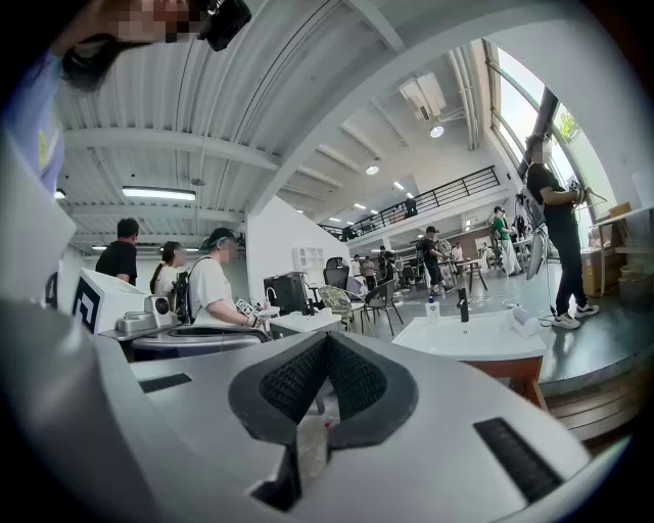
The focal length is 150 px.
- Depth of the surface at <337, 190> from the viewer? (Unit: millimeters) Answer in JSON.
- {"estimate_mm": 8472}
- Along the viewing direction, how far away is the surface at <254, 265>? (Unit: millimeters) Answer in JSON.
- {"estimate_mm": 2935}
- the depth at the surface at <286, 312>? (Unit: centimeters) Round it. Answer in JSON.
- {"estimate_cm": 286}
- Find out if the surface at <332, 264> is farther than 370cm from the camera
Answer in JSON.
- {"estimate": false}
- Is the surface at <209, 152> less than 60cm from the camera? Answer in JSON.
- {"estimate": false}
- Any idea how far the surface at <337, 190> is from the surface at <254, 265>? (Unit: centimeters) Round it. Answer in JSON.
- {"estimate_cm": 710}
